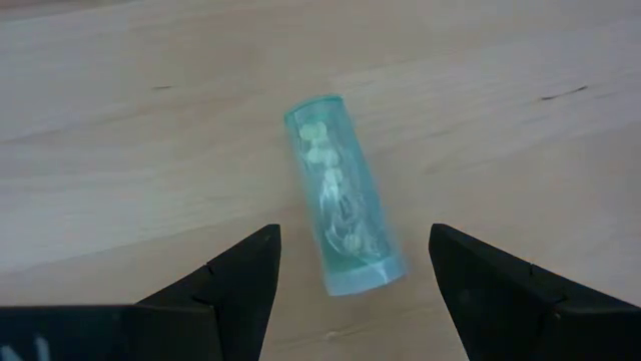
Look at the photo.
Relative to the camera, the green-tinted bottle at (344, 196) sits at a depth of 114 millimeters.
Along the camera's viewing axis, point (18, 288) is 112 millimeters out.
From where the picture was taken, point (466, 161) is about 127 millimeters away.
